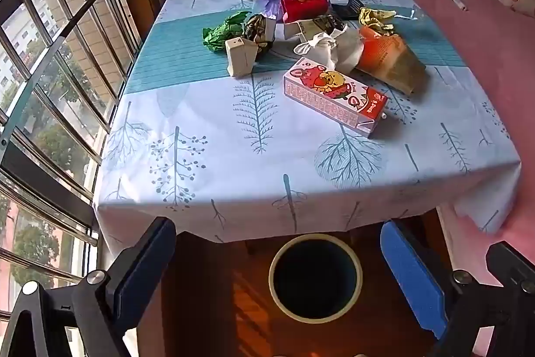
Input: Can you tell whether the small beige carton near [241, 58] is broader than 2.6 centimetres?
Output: yep
